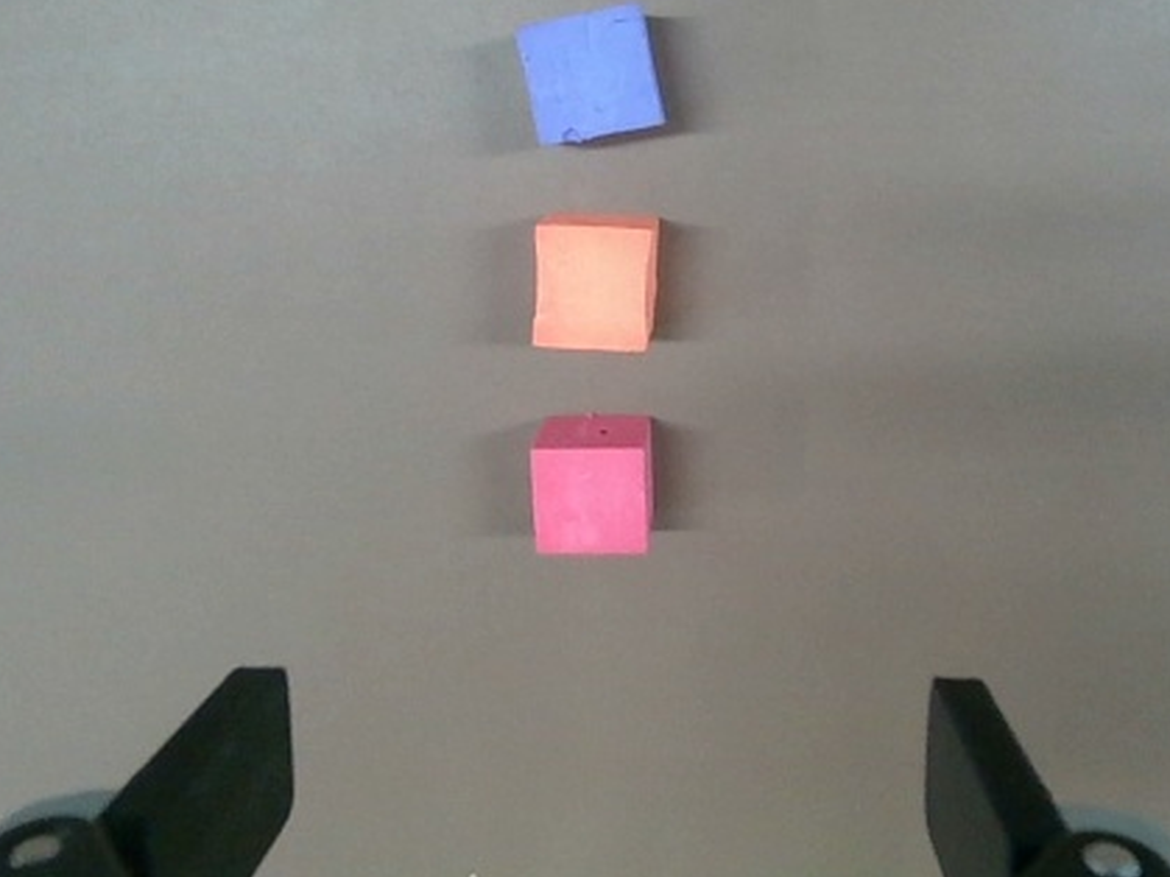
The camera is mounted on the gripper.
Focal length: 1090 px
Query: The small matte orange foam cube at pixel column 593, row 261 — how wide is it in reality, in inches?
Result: 2.3 inches
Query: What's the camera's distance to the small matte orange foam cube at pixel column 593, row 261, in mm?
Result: 546 millimeters
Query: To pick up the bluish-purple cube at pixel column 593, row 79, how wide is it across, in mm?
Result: 61 millimeters
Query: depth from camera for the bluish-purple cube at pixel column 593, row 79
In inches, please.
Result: 20.8 inches
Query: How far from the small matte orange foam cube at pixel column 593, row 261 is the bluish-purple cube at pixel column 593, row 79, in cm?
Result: 8.9 centimeters
